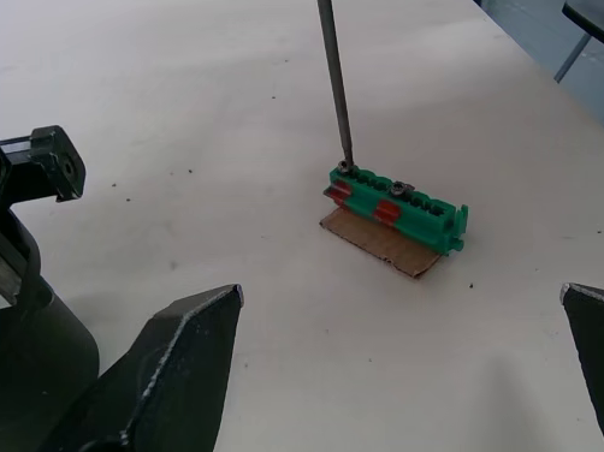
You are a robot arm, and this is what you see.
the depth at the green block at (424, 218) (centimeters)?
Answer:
14.2
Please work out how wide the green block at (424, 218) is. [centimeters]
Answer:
1.3
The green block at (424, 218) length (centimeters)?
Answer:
4.6
